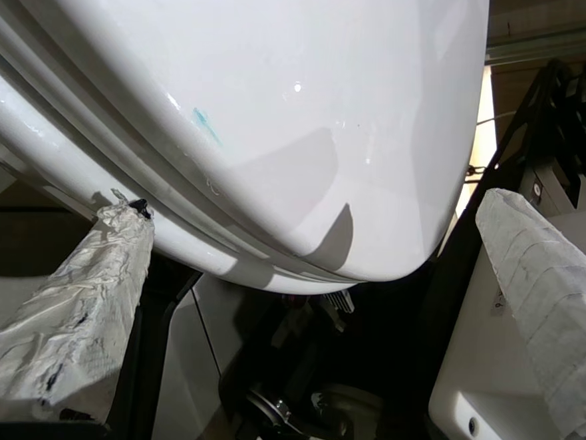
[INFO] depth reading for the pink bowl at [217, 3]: Pink bowl not visible
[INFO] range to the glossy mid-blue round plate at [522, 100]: Can't see any glossy mid-blue round plate
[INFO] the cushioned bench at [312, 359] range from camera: Not visible
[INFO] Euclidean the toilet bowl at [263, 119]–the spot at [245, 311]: 317 mm
